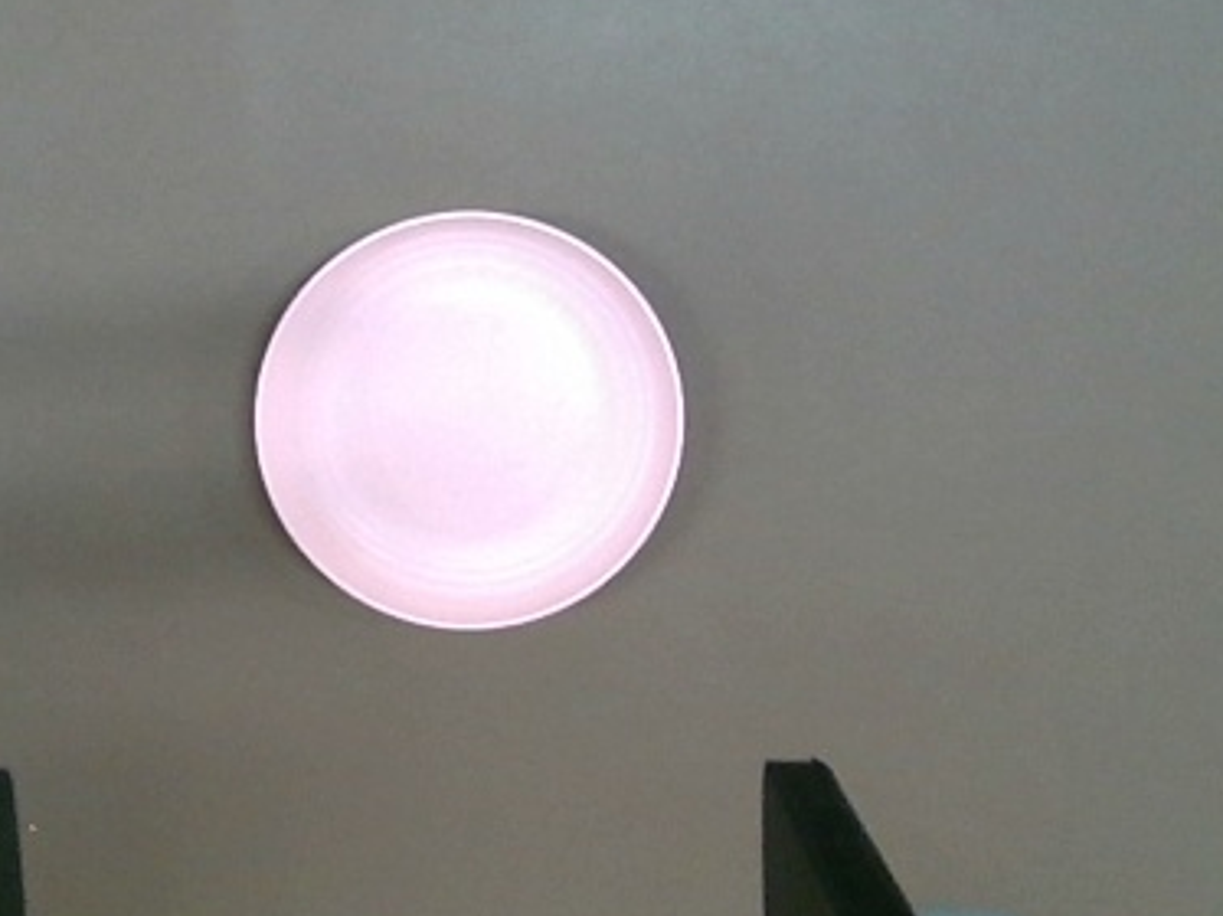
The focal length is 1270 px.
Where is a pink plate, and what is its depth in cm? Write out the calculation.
Location: (469, 420)
Edges: (253, 420), (685, 420)
Size in the image = 685 - 253 = 432 px
Real size ~ 19.9 cm
Distance = focal length * real size / size in the image = 1270 * 19.9 / 432 = 58.5 cm
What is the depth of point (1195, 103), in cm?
58.2
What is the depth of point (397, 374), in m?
0.594
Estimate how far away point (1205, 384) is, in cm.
60.2
